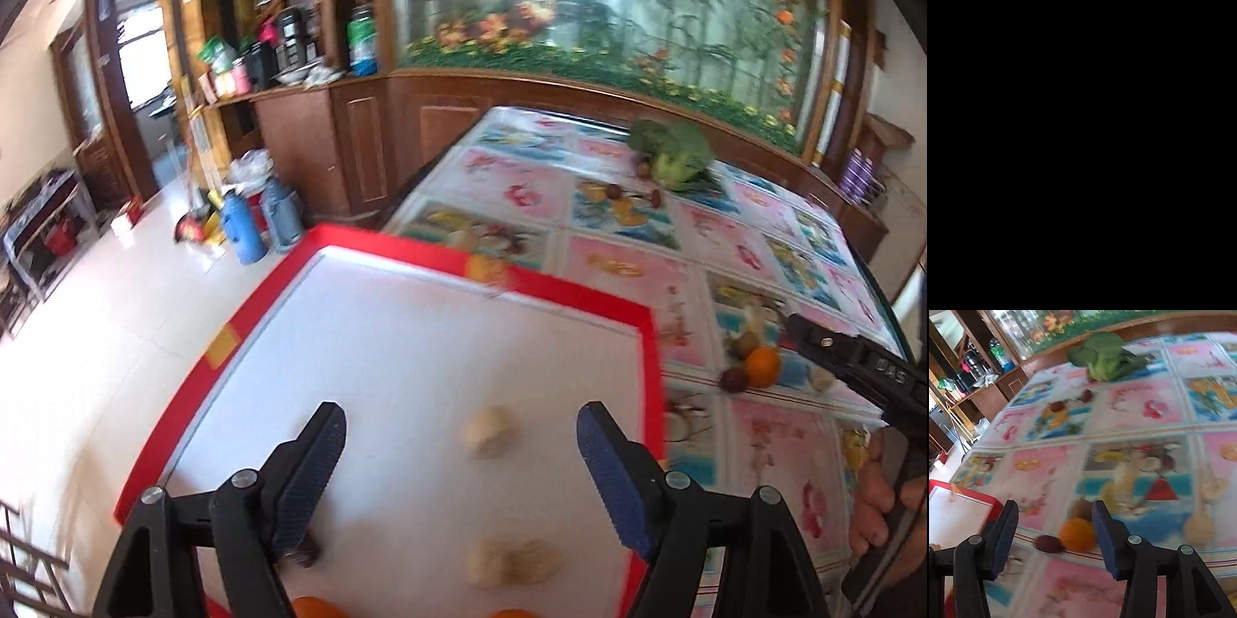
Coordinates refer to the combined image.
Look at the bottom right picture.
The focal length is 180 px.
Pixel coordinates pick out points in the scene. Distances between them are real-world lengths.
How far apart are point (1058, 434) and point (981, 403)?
153.3cm

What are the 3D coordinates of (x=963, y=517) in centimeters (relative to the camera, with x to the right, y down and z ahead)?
(-18.3, 8.7, 23.3)

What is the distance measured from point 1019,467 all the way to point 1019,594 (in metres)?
0.191

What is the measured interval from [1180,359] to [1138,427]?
23.0 cm

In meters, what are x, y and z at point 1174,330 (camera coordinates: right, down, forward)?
(0.597, -0.786, 0.794)

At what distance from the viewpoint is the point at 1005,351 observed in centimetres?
114.8

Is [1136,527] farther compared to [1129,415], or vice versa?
[1129,415]

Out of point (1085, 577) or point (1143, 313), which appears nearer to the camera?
point (1085, 577)

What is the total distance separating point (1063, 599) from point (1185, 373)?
0.374 metres

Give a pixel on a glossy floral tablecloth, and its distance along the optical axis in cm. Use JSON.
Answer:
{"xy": [1160, 440], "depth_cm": 20.3}

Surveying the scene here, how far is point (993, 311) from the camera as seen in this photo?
0.923m

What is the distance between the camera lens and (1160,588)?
4.24 inches

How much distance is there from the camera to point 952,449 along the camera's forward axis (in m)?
2.841

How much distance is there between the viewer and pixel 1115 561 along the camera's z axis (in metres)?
0.069

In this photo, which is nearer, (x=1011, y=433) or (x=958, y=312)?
(x=1011, y=433)

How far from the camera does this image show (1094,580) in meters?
0.132

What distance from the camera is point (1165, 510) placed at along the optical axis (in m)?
0.150

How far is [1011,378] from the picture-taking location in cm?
127.3
